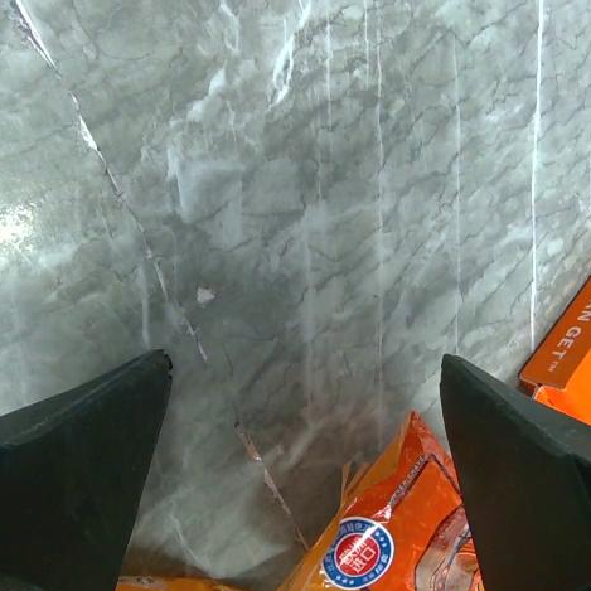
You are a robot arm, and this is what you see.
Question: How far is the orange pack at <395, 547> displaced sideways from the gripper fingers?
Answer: 0.031 m to the right, roughly.

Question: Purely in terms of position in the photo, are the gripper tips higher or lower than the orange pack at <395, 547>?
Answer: The gripper tips are higher in the photo.

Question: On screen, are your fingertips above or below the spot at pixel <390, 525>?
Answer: In the 2D image, the fingertips are above the spot at pixel <390, 525>.

